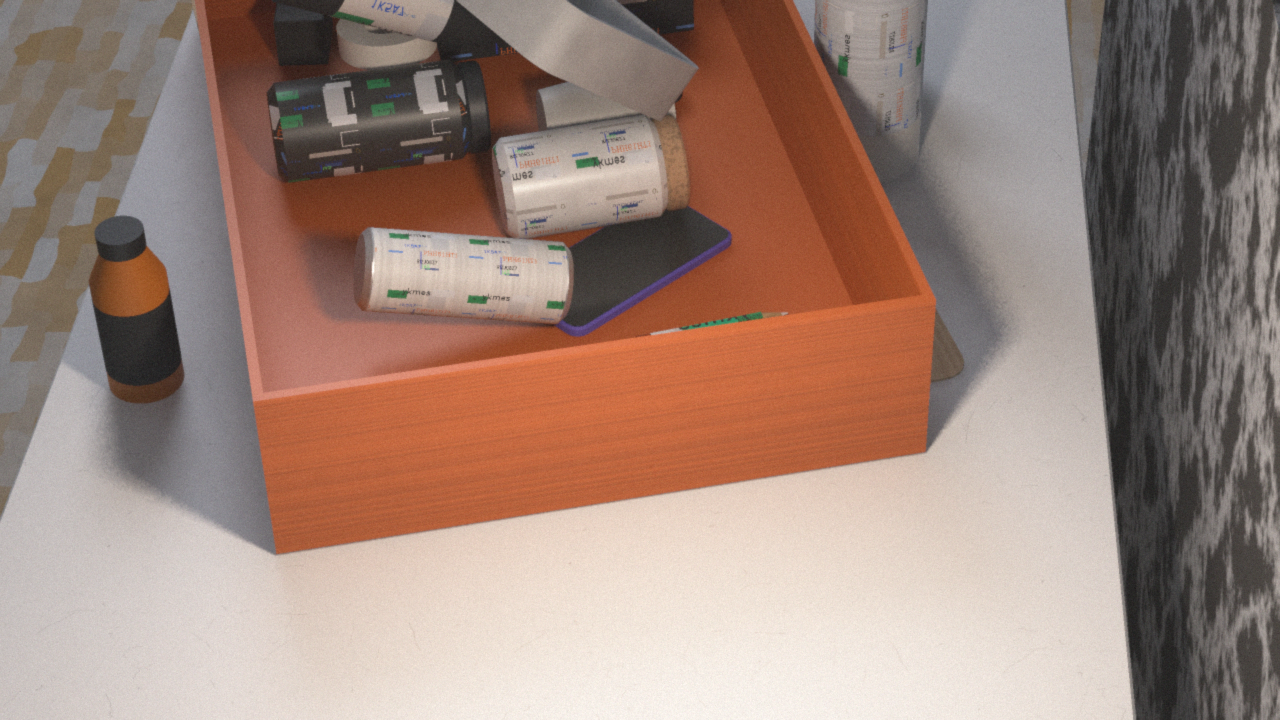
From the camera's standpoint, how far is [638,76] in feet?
5.49

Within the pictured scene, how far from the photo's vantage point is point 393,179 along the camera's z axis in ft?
5.97

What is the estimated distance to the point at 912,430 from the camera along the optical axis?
158.3 centimetres

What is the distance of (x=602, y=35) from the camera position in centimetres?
161.3

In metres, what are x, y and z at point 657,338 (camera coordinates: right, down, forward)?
(0.010, -0.012, 1.497)

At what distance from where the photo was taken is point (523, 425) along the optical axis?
59.65 inches

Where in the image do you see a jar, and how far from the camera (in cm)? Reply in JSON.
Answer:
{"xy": [590, 175], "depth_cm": 171.4}

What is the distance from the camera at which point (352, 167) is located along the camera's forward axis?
5.898 feet

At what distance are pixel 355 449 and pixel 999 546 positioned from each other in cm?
38.3

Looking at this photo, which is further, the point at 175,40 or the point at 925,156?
the point at 175,40

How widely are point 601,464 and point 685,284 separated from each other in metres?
0.22

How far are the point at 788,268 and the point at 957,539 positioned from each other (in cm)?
27.2

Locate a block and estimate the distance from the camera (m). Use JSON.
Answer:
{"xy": [302, 36], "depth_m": 1.917}

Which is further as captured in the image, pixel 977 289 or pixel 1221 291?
pixel 977 289

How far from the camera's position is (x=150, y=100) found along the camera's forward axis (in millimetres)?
3302

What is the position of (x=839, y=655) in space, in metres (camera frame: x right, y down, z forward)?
(0.113, 0.167, 1.470)

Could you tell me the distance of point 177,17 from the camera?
3.45 meters

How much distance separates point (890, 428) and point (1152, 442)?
11.50 inches

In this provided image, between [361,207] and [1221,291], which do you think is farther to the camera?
[361,207]
